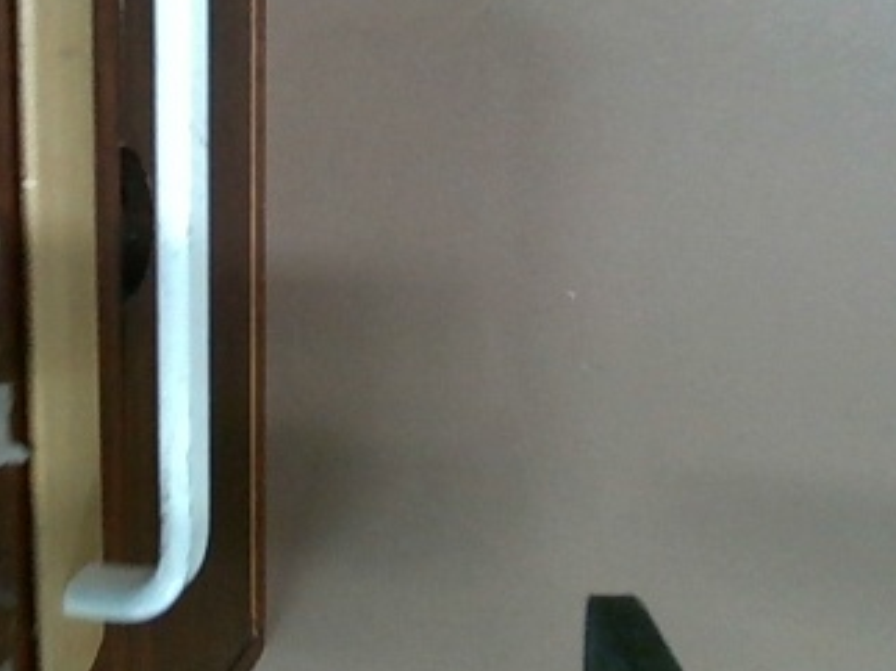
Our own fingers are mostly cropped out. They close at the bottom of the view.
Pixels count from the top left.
The side offset from the fingertips to the white handle works out to 39 mm left.
The gripper's remaining advance to be level with the white handle is 73 mm.
